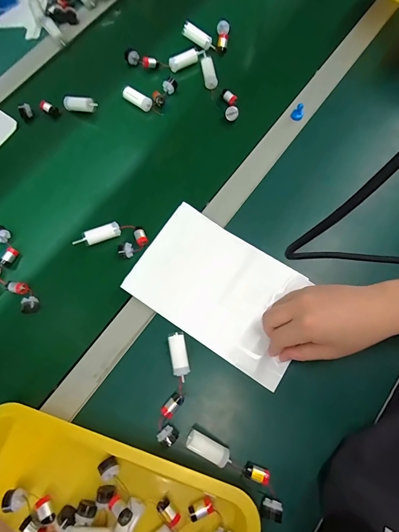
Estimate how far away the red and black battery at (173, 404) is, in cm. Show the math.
Opposite edges: (180, 394), (163, 416)
True size ≈ 3.4 cm
Size in pixels = √((180 - 163)² + (416 - 394)²) = 28 px
Focal length ≈ 310 px
Depth = focal length × true size / size in pixels = 310 × 3.4 / 28 = 37.6 cm
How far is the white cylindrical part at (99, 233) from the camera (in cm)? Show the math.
Opposite edges: (72, 243), (120, 228)
True size ≈ 7.2 cm
Size in pixels = √((120 - 72)² + (243 - 228)²) = 50 px
Depth = focal length × true size / size in pixels = 310 × 7.2 / 50 = 44.6 cm
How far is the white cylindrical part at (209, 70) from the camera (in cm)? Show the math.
Opposite edges: (204, 53), (212, 90)
True size ≈ 6.3 cm
Size in pixels = √((212 - 204)² + (90 - 53)²) = 38 px
Depth = focal length × true size / size in pixels = 310 × 6.3 / 38 = 51.4 cm
